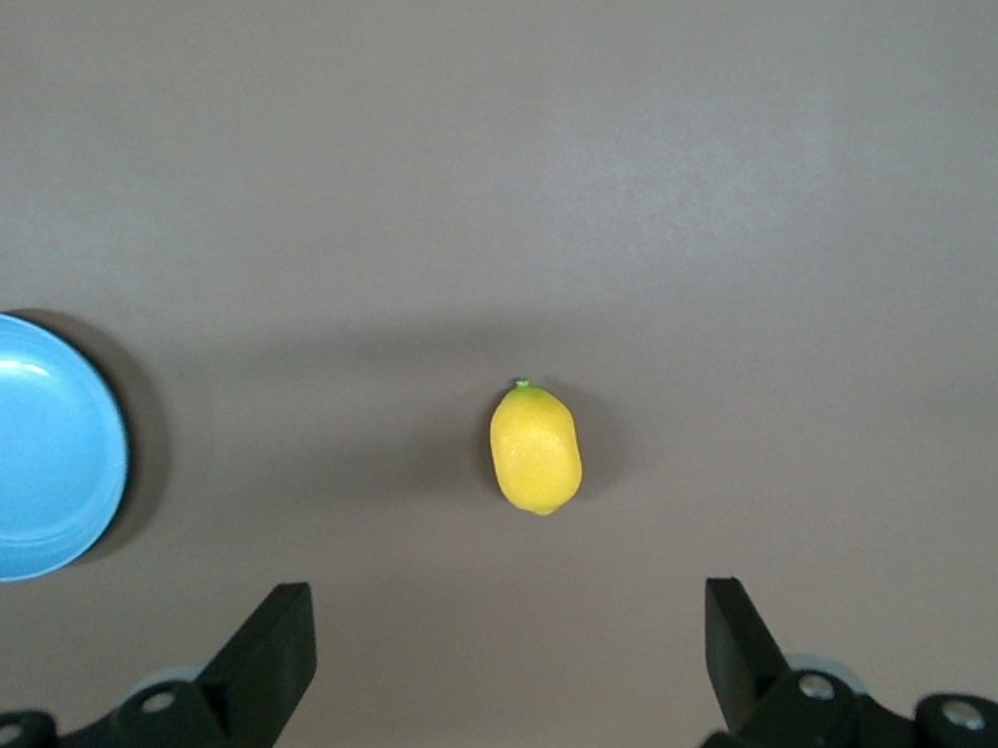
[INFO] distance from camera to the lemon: 44.0 cm
